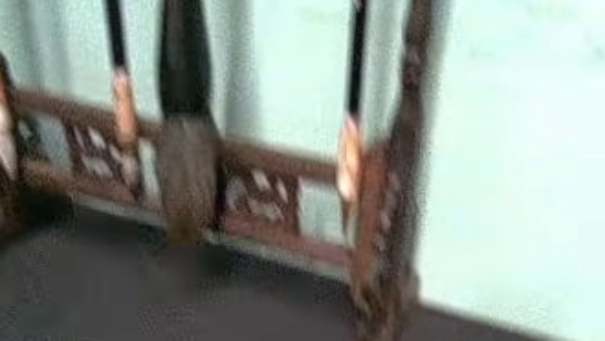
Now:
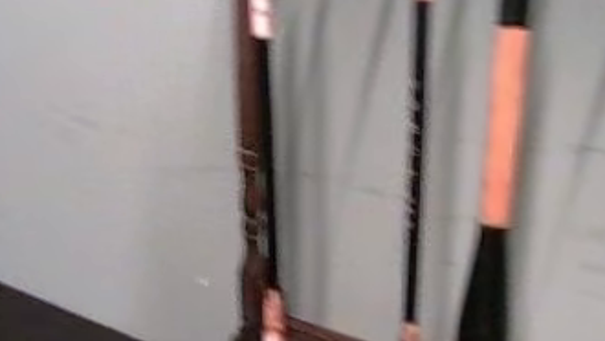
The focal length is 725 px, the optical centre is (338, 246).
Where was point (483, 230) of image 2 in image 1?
out of view
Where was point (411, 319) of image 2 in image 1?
[121, 69]
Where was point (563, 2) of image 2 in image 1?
out of view
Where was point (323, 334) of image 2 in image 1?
[47, 98]
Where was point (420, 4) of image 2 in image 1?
out of view
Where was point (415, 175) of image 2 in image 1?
out of view
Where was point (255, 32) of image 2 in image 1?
out of view
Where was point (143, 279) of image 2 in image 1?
out of view
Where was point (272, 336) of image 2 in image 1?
out of view
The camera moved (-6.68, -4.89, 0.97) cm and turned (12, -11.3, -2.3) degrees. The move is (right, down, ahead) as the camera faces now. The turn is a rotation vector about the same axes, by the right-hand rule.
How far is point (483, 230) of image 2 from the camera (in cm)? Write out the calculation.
In image 1: out of view, so can't triangulate
Depth ≈ 30.8 cm
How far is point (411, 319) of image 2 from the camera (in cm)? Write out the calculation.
In image 1: (121, 69)
Lens distortion: small
With the camera's turn undone = (121, 69) rotated by (-12, 11.3, 2.3) degrees = (278, 223)
Disparity in x = 278 − 411 = -133 px
Pixels from centre = 278 − 338 = -60 px
Depth = (focal length × move right − pixels from centre × move ahead) / disparity = (725 × (-6.68) − (-60) × 0.97) / (-133) = (-4843 − (-58.2)) / (-133) = -4784.8 / (-133) = 36.0 cm
